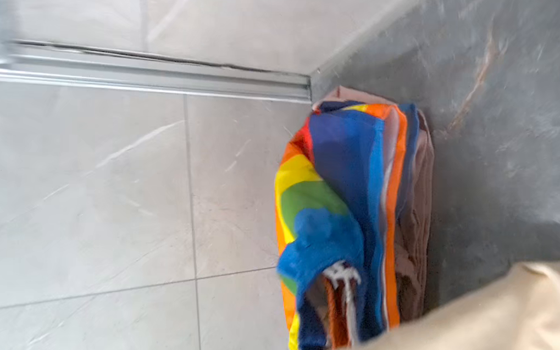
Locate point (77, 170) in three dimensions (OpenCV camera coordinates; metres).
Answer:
(-0.261, -0.003, 0.564)

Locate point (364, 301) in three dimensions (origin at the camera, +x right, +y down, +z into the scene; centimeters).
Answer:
(7.4, 10.5, 31.2)

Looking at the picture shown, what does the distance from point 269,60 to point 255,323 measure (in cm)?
38.9

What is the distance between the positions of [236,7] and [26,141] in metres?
0.326

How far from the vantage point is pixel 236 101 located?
629mm

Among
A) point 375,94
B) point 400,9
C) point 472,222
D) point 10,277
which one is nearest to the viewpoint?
point 472,222

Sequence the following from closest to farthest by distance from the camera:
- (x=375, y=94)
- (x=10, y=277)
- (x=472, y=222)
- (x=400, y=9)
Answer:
(x=472, y=222), (x=400, y=9), (x=375, y=94), (x=10, y=277)

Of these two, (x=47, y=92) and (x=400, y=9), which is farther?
(x=47, y=92)

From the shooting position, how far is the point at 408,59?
0.344 m

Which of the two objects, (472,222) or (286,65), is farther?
(286,65)

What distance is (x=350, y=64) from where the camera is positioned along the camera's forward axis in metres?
0.453

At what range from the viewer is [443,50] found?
0.298 meters

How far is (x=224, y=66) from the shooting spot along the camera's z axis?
596mm

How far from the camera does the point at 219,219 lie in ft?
2.003

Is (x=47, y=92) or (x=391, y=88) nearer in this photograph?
(x=391, y=88)

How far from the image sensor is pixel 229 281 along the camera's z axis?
0.610 metres

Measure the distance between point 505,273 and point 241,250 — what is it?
1.447 ft

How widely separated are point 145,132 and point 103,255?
171mm

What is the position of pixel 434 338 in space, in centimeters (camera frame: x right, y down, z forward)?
(8.9, 8.9, 19.6)

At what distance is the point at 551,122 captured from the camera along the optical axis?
0.205 metres

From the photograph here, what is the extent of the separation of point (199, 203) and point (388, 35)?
369 millimetres

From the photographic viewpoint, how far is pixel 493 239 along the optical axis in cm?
24.9

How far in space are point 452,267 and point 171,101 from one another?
46.7 cm
